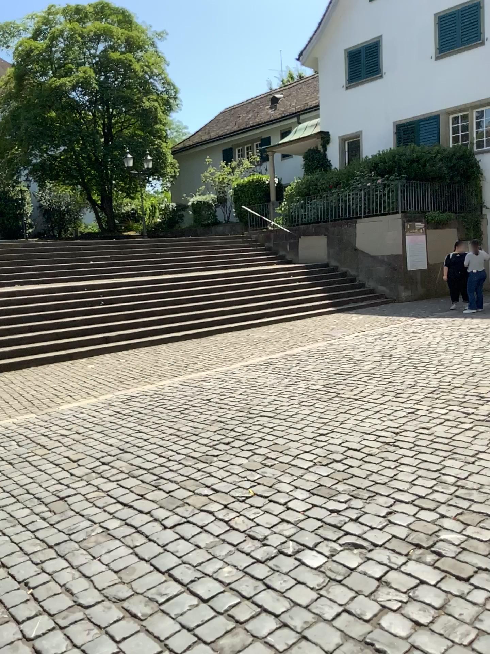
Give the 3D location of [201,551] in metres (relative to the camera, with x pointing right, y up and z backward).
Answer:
(-0.23, -1.19, -2.84)

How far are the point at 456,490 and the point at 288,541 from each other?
1.17 m

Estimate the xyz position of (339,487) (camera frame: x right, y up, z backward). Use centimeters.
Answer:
(61, -106, -353)

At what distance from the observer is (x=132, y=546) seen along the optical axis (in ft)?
9.66

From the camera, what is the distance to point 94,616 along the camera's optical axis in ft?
7.86

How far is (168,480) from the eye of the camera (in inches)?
153

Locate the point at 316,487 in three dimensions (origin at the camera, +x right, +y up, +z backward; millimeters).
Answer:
(462, -1067, -3547)

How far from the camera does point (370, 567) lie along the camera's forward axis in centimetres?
258

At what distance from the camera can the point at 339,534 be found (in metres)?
2.92

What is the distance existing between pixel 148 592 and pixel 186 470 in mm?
1554

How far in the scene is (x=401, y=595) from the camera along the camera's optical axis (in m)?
2.35

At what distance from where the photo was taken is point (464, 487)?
11.0ft

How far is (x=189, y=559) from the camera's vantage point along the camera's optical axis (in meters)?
2.78

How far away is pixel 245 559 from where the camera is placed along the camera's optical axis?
2730 mm
